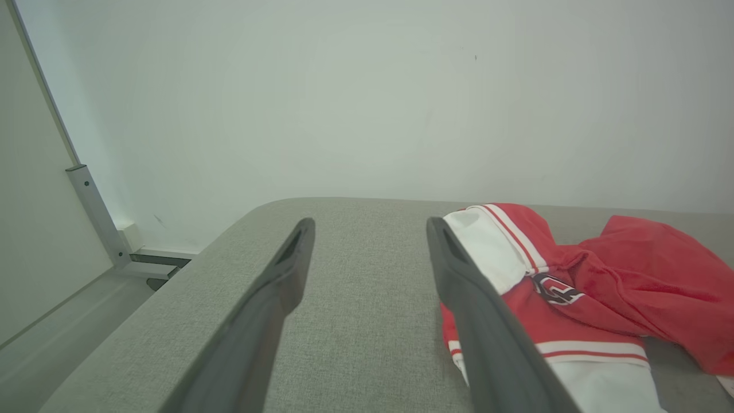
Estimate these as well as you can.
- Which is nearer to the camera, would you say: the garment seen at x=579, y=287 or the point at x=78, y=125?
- The garment seen at x=579, y=287.
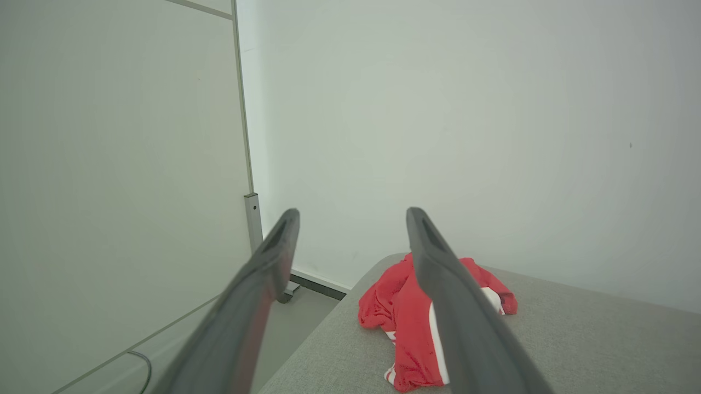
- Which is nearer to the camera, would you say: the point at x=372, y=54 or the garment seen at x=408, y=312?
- The garment seen at x=408, y=312.
